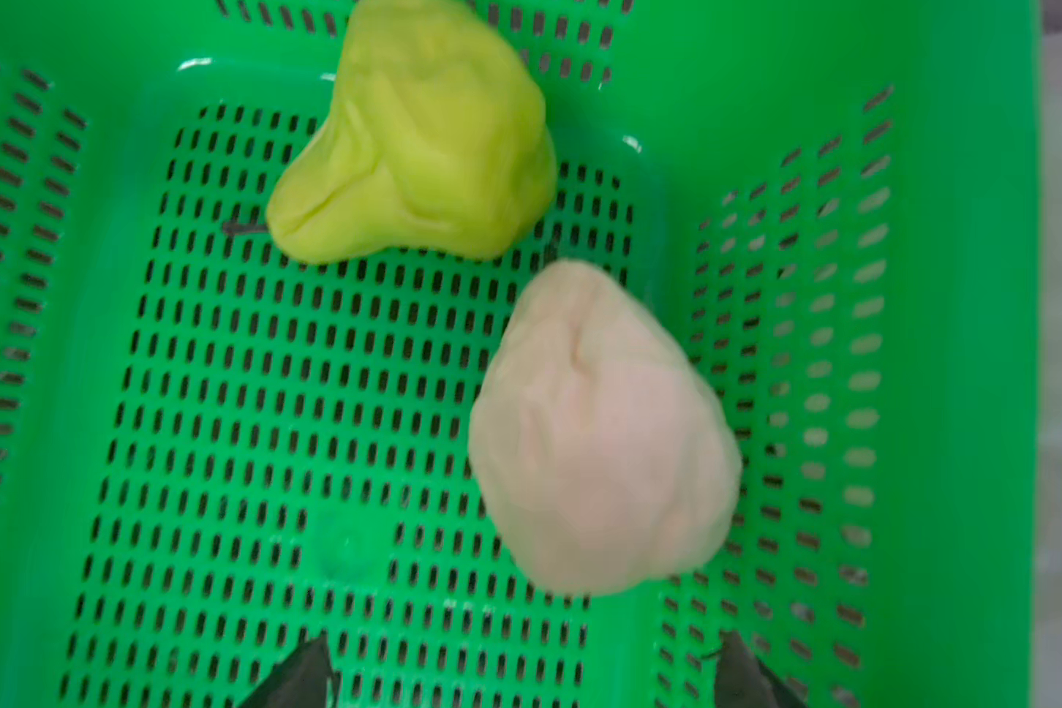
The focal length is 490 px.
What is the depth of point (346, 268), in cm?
17.8
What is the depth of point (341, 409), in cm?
17.3
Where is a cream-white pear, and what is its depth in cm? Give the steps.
Pixel: (597, 428)
Edge pixels: (480, 487), (700, 377)
Span in pixels = sqrt((700 - 480)**2 + (487 - 377)**2) = 246 px
Physical span ~ 6.1 cm
Depth = focal length * physical span / span in pixels = 490 * 6.1 / 246 = 12.2 cm
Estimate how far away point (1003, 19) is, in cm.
8.8
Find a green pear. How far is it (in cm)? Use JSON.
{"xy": [424, 132], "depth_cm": 12.6}
